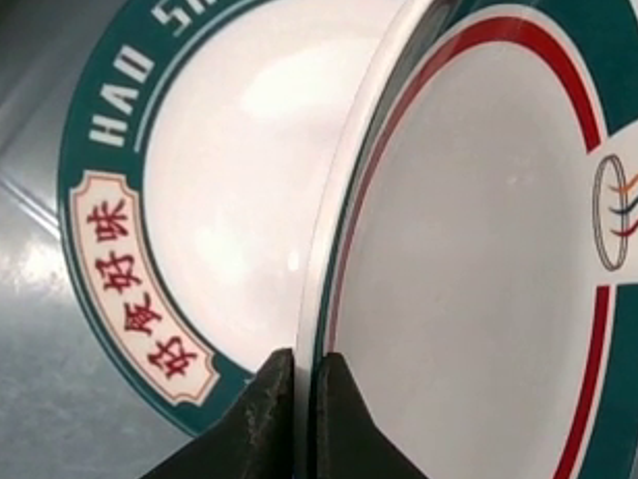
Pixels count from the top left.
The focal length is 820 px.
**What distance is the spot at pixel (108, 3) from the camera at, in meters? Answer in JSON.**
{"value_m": 0.295}

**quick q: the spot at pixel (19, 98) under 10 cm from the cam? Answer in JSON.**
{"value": false}

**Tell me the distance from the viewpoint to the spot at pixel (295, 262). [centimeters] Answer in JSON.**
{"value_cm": 29.6}

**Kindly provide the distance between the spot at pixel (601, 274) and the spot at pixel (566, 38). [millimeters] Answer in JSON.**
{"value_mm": 63}

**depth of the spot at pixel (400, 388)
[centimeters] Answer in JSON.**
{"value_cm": 17.9}

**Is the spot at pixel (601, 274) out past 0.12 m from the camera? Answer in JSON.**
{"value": true}

